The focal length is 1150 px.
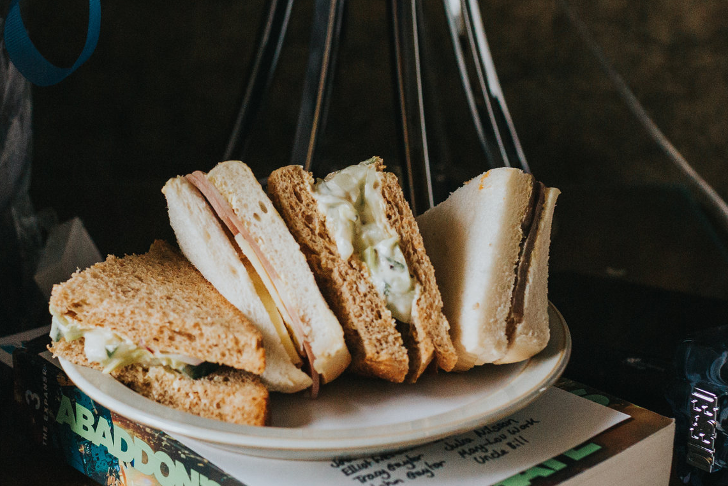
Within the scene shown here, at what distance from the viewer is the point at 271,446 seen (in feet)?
1.34

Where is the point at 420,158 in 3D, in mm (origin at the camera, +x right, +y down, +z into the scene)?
(32, -49, 663)

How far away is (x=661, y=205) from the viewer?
853mm

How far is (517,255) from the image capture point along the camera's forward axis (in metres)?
0.49

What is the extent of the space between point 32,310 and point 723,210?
20.8 inches

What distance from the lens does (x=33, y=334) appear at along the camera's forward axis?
52 cm

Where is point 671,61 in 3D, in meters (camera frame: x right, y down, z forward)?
(0.24, -0.14, 0.92)

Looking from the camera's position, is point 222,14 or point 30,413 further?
point 222,14

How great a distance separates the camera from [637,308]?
2.03 ft

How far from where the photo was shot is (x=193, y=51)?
905 mm

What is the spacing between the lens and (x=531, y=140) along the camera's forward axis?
95 cm

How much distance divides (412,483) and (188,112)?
1.84ft

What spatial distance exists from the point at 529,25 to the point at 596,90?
77mm

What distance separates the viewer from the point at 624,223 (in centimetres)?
83

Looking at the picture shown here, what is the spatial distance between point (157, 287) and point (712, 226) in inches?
20.4

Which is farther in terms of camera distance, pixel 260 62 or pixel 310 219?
pixel 260 62

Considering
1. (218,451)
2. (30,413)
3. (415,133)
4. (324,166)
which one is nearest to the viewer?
(218,451)

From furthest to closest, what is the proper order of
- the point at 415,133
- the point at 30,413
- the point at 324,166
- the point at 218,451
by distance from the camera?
the point at 324,166 → the point at 415,133 → the point at 30,413 → the point at 218,451

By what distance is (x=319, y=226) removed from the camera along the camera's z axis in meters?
0.47

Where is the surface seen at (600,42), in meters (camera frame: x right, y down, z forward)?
(0.19, -0.16, 0.91)

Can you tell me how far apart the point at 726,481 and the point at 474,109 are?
0.28 meters

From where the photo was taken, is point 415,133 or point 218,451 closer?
point 218,451

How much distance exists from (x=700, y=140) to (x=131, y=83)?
1.52ft
